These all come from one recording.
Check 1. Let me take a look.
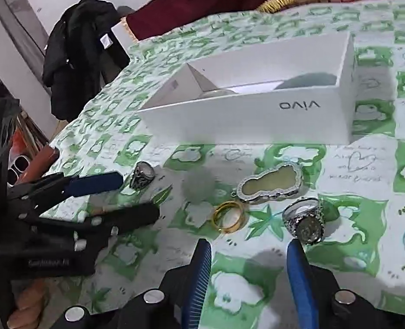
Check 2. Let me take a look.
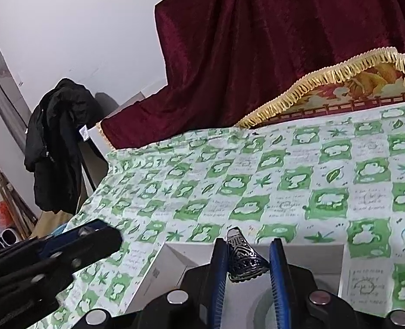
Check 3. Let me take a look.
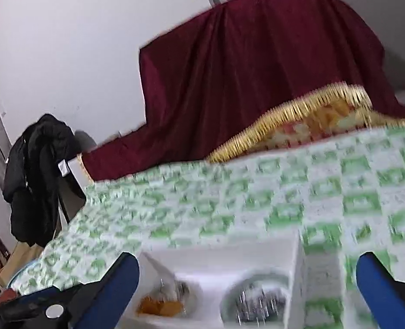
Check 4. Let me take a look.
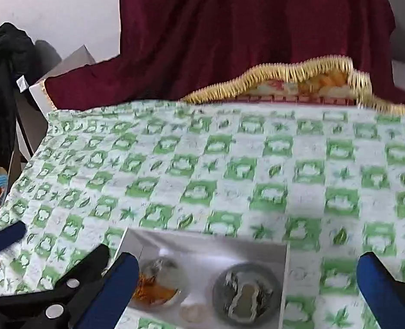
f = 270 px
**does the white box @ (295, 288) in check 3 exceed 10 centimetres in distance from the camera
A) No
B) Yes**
B

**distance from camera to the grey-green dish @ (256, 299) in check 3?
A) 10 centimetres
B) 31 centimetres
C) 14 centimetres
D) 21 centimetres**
D

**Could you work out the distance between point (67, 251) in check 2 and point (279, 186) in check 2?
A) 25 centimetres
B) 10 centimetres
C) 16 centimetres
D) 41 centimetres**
A

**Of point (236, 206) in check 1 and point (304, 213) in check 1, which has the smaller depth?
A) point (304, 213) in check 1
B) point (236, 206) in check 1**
A

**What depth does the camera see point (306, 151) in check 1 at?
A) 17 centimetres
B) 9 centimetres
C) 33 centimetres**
A

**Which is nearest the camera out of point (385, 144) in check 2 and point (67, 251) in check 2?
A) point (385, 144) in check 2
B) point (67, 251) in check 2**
B

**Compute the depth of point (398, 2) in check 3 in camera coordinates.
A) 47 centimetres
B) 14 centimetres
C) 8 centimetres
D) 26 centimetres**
A

